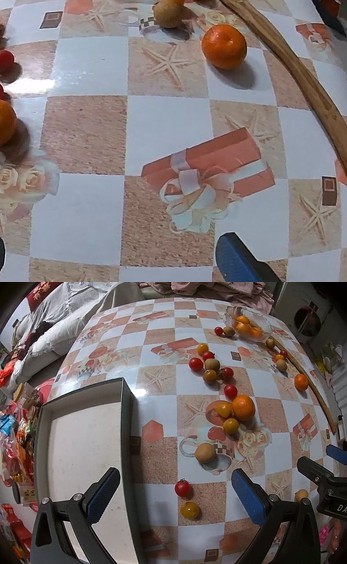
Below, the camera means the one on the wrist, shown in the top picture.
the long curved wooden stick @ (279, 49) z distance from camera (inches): 8.7
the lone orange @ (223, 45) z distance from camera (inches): 7.5
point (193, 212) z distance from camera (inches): 6.8
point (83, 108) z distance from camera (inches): 7.3
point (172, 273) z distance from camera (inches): 6.2
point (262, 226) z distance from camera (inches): 7.0
